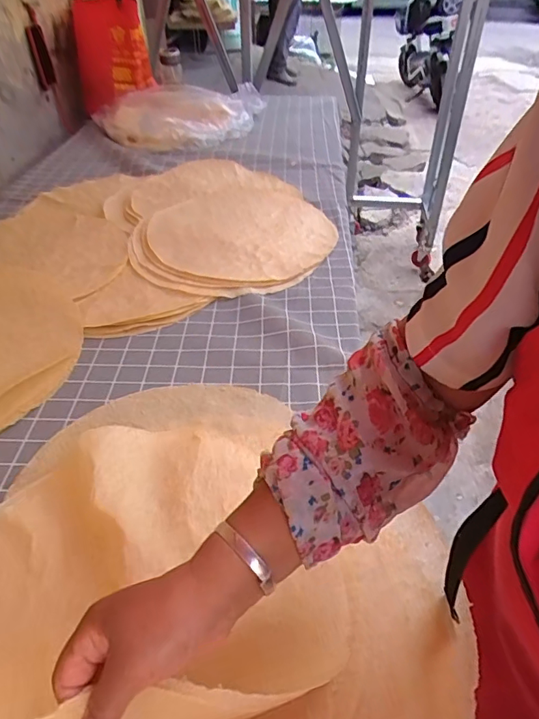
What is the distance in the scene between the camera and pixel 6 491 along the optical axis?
53.4cm

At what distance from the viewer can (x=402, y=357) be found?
1.131 ft

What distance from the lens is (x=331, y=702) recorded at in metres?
0.378

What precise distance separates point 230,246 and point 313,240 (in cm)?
16.9

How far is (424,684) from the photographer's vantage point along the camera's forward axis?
0.392 metres

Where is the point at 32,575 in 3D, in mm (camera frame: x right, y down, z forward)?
(-217, 197, 447)

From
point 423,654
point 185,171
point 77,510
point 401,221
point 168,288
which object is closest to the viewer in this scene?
point 423,654

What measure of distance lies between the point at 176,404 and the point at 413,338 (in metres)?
0.379

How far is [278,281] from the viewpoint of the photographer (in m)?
0.849

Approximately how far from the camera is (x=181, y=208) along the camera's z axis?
1046 millimetres

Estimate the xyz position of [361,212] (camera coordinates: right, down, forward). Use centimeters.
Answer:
(48.9, -77.9, 259.6)

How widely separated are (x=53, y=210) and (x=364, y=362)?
36.44 inches

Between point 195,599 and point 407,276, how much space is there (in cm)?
229.4

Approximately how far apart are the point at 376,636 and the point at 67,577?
0.277 meters

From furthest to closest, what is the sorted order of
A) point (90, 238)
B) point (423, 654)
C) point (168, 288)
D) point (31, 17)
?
point (31, 17)
point (90, 238)
point (168, 288)
point (423, 654)

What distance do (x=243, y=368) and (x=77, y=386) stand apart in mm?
224

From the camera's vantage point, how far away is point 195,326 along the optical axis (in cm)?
75.8

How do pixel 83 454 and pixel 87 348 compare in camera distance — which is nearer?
pixel 83 454

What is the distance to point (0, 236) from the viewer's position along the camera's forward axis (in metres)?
0.944

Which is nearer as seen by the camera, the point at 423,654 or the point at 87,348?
the point at 423,654

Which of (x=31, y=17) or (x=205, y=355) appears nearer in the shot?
(x=205, y=355)

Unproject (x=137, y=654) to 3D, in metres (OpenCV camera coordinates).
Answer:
(-0.078, 0.174, 0.288)

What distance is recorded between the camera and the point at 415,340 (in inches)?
13.12
